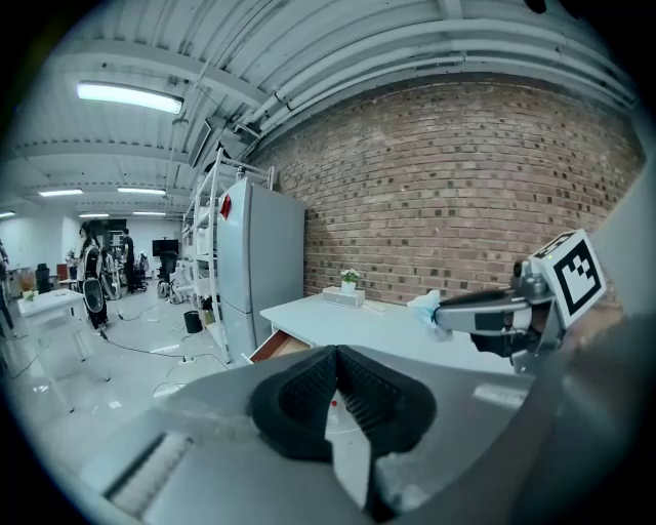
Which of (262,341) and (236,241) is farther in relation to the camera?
(262,341)

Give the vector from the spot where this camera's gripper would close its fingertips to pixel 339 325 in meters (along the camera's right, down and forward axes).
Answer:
(0.024, 0.218, 0.566)

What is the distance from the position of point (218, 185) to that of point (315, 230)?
94.4cm

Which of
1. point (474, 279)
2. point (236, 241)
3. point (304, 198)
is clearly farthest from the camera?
point (304, 198)

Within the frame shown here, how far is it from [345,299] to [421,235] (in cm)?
58.6

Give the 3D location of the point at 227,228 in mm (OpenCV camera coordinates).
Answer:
(-732, -265, 931)

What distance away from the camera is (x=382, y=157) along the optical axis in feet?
2.92

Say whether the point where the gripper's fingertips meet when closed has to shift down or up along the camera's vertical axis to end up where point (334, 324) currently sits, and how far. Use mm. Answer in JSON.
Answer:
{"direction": "down", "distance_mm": 216}

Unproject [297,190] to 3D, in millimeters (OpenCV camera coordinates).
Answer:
(-330, -719, 1349)

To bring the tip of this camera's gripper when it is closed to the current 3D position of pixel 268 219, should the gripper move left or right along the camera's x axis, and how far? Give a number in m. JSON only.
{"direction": "left", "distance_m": 0.436}

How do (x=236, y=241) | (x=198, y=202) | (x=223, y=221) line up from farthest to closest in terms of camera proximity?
1. (x=198, y=202)
2. (x=223, y=221)
3. (x=236, y=241)

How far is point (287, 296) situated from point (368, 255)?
0.68m

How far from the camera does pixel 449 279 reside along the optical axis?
745mm

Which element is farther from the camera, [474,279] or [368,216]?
[368,216]

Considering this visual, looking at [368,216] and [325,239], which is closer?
[368,216]

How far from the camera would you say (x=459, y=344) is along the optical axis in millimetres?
470

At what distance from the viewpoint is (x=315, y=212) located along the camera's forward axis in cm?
124.9

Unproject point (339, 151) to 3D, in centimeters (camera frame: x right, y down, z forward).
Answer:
(5.6, -92.3, 106.7)

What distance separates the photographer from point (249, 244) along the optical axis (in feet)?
2.82

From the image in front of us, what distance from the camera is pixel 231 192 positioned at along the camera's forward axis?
34.80 inches

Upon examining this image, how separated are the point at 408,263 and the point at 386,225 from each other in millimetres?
273

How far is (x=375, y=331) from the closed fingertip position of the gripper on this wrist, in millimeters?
589

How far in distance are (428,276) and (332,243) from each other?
707 mm

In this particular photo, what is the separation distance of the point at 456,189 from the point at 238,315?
1.56 metres

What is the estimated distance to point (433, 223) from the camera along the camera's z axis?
775 mm

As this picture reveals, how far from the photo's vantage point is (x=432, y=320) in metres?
0.16

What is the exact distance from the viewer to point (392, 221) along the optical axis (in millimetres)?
910
